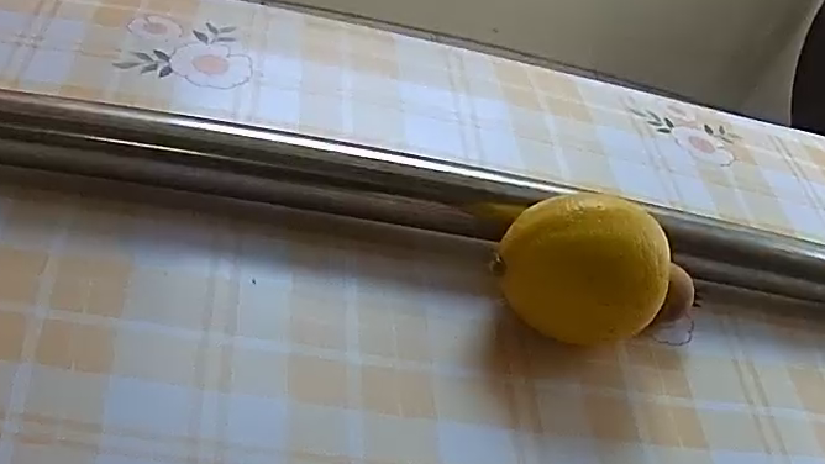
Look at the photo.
the yellow lemon at pixel (581, 262) width, estimated ... 61 mm
sensor-to-yellow lemon at pixel (581, 262) distance ... 312 mm
